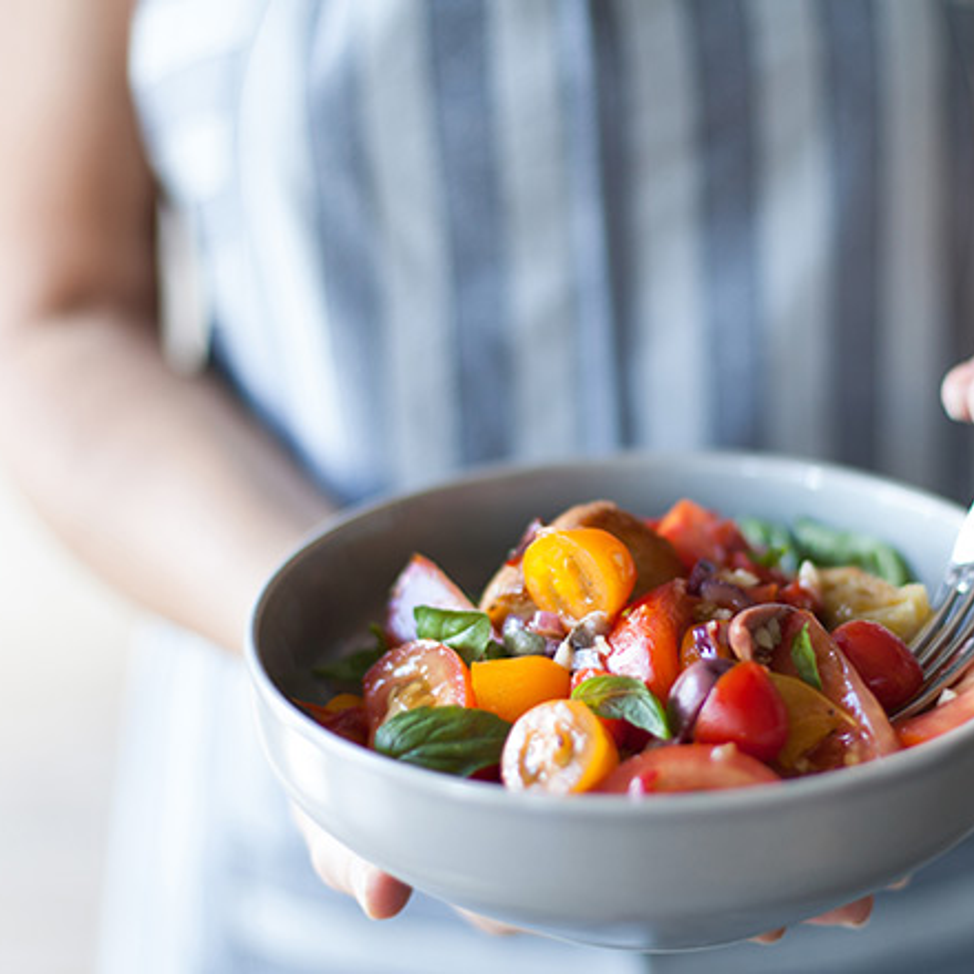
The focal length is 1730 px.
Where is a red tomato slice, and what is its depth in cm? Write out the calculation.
Pixel: (687, 771)
Edges: (596, 786), (778, 775)
Span in the image = √((778 - 596)² + (786 - 775)²) = 182 px
True span ≈ 4.0 cm
Distance from the camera = focal length · true span / span in the image = 1730 · 4.0 / 182 = 38.0 cm
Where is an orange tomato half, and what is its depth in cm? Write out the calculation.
Pixel: (578, 572)
Edges: (521, 565), (636, 578)
Span in the image = √((636 - 521)² + (578 - 565)²) = 116 px
True span ≈ 3.0 cm
Distance from the camera = focal length · true span / span in the image = 1730 · 3.0 / 116 = 44.7 cm
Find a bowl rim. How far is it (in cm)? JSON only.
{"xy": [631, 804], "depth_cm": 35.1}
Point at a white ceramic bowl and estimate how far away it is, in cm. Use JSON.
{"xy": [607, 833], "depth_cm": 35.4}
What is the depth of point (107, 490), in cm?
63.8
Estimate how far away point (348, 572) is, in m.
0.497
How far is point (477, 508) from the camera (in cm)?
53.2
